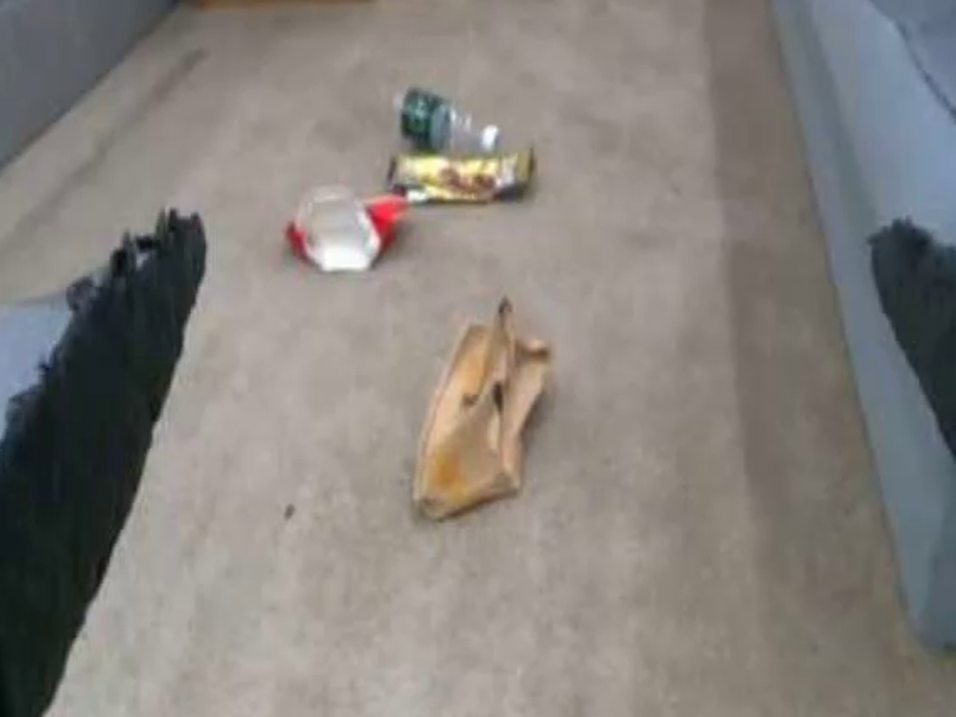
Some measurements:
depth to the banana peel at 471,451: 74 centimetres
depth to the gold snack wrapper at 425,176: 115 centimetres
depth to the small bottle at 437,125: 121 centimetres
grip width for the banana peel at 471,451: 9 centimetres
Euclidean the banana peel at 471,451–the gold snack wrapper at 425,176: 47 centimetres
